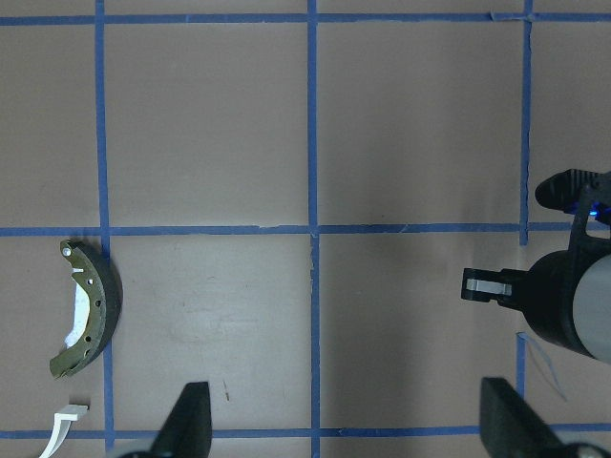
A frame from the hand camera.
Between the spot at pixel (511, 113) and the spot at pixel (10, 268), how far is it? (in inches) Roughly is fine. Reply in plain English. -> Estimated: 24 inches.
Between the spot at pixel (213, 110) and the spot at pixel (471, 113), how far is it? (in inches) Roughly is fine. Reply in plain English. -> Estimated: 12 inches.
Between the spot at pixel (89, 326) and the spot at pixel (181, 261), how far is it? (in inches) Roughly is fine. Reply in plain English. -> Estimated: 5 inches.
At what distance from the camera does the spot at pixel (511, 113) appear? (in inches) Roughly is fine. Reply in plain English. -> Looks like 20 inches.
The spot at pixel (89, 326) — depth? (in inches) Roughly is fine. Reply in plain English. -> 19 inches, roughly.
